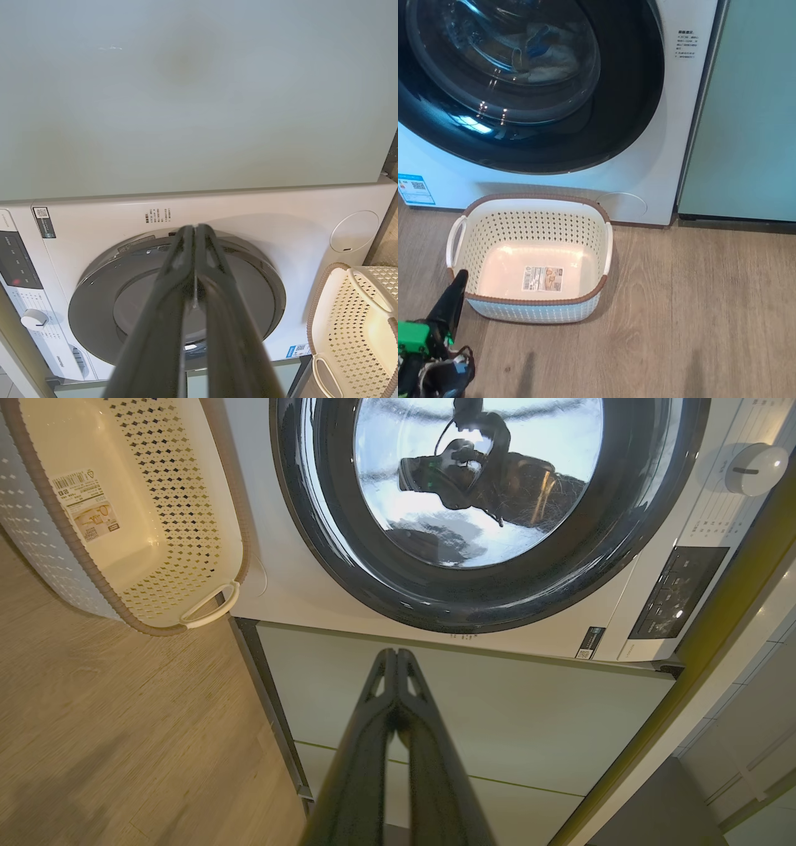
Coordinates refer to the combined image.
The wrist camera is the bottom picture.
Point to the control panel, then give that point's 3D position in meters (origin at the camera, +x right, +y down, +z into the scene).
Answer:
(678, 590), at (0.393, -0.035, 0.412)

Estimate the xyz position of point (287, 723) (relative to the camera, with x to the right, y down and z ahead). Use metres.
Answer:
(-0.310, 0.302, 0.846)

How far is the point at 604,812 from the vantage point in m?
0.717

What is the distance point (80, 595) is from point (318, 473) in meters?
0.311

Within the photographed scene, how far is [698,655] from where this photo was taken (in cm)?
45.6

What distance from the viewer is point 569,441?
0.358 m

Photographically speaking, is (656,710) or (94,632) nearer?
(94,632)

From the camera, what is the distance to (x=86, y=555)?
0.274 meters

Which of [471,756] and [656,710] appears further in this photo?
[471,756]

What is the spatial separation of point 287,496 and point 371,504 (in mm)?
117

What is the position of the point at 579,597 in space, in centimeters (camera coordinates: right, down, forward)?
(24.8, -2.5, 41.2)

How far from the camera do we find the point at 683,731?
526 millimetres

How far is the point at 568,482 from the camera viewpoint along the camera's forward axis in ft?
1.242

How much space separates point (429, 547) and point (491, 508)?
0.333 feet

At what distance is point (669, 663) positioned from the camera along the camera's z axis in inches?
18.87

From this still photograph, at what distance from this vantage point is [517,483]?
1.296 ft

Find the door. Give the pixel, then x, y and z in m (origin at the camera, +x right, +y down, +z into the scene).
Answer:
(348,554), at (-0.073, -0.091, 0.451)

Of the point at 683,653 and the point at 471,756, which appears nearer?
the point at 683,653

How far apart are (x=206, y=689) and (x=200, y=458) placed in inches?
17.65
